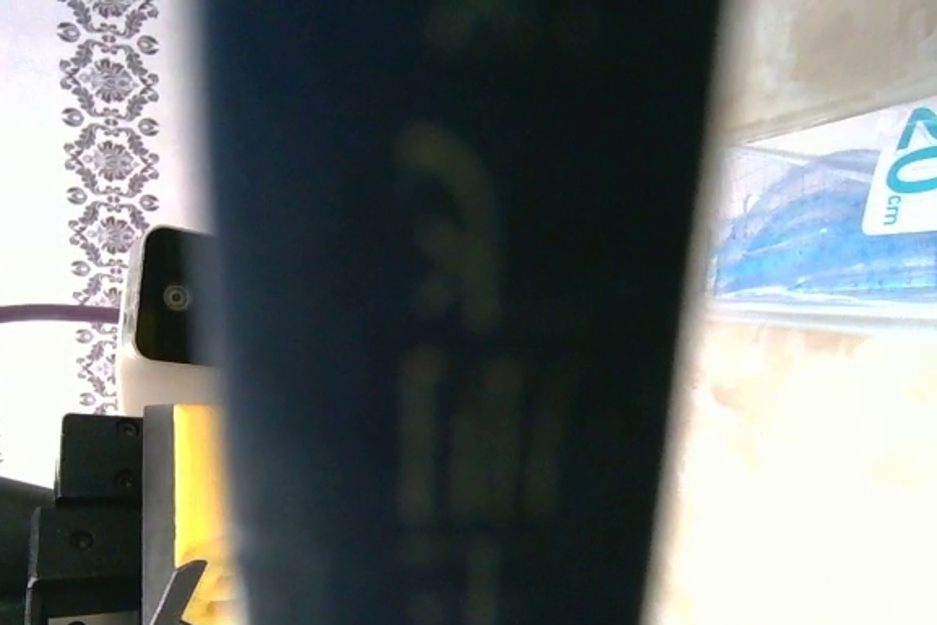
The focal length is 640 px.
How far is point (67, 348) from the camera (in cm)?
55.3
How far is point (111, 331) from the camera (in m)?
0.557
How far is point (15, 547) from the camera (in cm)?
20.9
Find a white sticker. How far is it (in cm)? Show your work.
Pixel: (902, 193)
Opposite edges: (899, 129), (899, 232)
Apparent span = 232 - 129 = 103 px
Physical span ≈ 3.8 cm
Depth = focal length × physical span / apparent span = 640 × 3.8 / 103 = 23.6 cm
